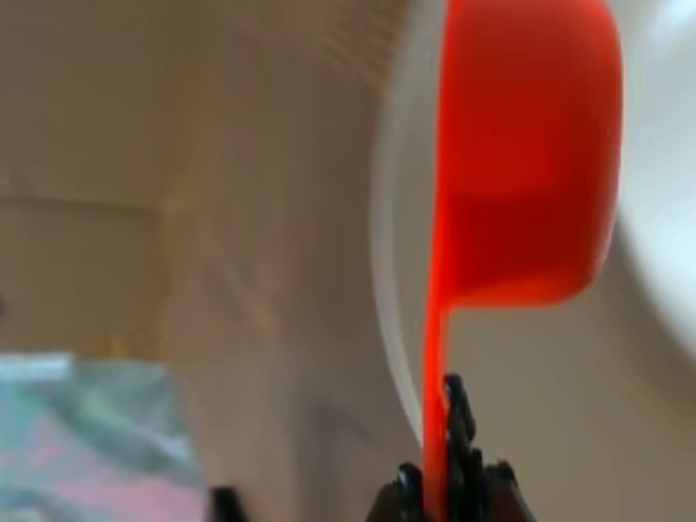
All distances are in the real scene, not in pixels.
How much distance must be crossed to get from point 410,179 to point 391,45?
249 mm

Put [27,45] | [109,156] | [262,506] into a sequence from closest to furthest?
1. [262,506]
2. [27,45]
3. [109,156]

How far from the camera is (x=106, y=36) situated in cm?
85.6

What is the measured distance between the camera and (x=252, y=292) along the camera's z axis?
0.667 metres

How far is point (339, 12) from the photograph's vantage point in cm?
52.3

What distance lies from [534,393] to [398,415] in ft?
0.718

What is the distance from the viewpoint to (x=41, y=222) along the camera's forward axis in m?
0.918

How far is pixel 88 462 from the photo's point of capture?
1.079 m

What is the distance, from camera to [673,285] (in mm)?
202

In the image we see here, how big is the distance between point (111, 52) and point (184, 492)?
641mm

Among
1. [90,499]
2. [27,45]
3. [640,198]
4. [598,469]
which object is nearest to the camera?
[598,469]

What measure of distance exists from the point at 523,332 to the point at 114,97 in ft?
2.499

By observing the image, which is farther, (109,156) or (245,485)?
(109,156)

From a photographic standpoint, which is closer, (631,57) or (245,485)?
(631,57)

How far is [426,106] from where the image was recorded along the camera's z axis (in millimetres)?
216

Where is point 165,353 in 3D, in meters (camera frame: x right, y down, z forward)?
(-0.221, 0.115, 0.970)

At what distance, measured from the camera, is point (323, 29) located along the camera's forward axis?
548 mm

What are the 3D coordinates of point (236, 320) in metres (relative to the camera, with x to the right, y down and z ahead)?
(-0.099, 0.055, 0.707)

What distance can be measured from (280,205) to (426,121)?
397 millimetres

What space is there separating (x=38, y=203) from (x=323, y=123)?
1.631 feet

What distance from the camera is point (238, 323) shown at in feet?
2.294

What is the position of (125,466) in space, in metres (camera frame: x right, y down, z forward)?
(-0.308, 0.289, 1.104)

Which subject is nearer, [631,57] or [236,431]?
[631,57]
